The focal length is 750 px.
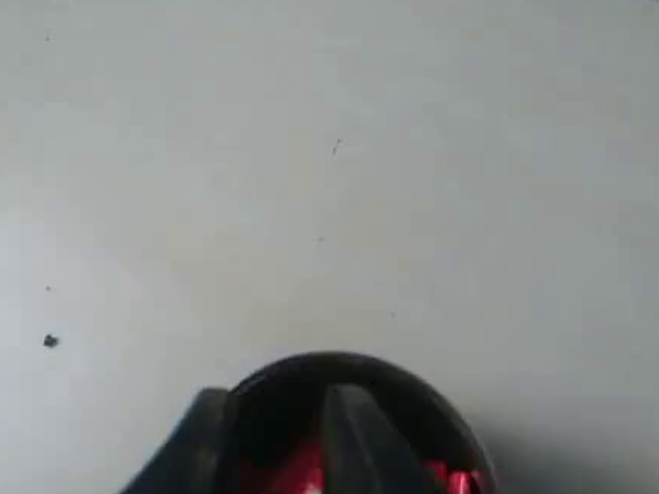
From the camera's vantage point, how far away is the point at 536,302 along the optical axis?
24.2 cm

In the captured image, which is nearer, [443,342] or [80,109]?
[443,342]

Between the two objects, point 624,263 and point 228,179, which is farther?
point 228,179

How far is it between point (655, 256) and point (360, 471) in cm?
18.3

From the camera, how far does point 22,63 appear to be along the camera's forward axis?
0.306 meters

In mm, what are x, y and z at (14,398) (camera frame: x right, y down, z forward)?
(-107, 52, 252)

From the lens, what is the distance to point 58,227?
0.902ft

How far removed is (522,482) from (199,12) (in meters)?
0.212

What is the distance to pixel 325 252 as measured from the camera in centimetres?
25.7

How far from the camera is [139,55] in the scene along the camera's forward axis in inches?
11.79

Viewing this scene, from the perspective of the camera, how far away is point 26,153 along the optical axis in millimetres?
289

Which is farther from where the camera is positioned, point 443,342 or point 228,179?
point 228,179

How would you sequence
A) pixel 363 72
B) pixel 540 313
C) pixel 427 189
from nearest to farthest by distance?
pixel 540 313, pixel 427 189, pixel 363 72

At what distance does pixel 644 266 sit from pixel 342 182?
0.330 feet

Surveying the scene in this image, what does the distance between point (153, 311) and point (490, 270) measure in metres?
0.114

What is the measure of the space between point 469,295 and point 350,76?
0.311 feet

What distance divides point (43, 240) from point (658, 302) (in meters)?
0.210

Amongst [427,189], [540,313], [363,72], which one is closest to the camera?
[540,313]

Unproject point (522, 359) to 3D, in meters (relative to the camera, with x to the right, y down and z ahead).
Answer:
(0.059, 0.034, 0.236)

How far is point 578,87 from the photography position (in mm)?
268

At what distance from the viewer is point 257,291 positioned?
10.04 inches

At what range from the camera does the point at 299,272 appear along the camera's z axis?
256 mm

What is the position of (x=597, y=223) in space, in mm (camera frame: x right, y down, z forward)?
(86, -8, 249)
